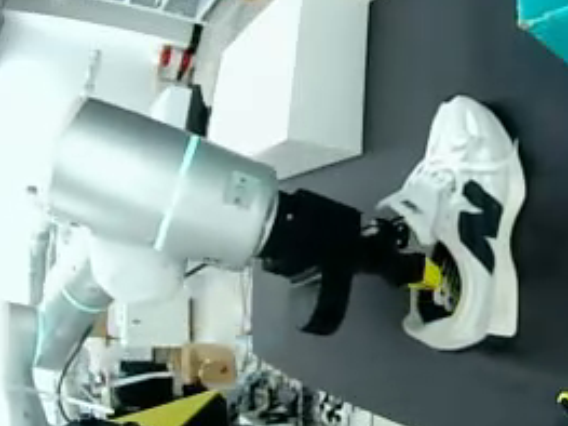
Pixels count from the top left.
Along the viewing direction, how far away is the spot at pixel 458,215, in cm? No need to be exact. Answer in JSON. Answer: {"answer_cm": 43}
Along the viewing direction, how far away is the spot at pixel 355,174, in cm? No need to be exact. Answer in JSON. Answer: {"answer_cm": 74}
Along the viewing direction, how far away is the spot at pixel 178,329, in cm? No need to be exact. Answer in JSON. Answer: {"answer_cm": 395}
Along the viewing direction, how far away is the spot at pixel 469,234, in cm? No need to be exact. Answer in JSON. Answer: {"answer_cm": 43}
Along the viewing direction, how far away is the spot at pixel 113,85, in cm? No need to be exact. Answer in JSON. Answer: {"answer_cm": 477}
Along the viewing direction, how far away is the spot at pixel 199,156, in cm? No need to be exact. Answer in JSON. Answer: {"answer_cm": 35}
